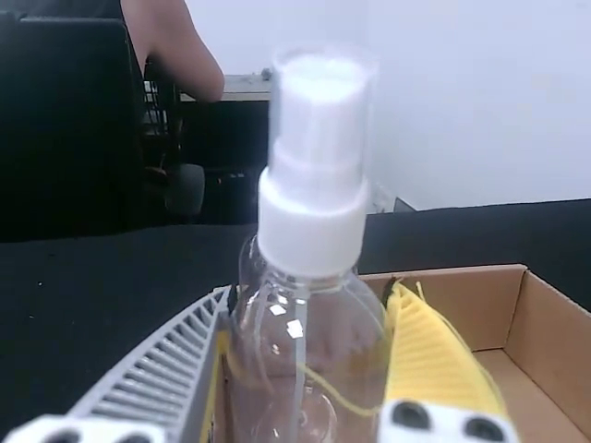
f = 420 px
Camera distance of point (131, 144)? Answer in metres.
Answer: 0.527
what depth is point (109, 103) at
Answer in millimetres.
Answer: 488
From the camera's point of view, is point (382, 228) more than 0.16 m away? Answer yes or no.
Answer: yes
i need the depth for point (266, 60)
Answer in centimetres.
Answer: 176.5
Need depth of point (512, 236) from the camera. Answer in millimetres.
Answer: 373
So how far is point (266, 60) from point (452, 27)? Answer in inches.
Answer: 34.8
